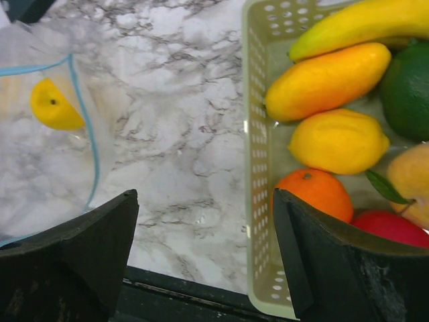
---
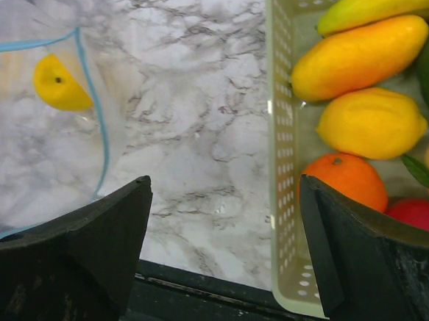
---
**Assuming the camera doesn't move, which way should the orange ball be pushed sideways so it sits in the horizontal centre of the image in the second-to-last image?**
Left.

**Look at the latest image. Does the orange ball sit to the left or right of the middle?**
Right.

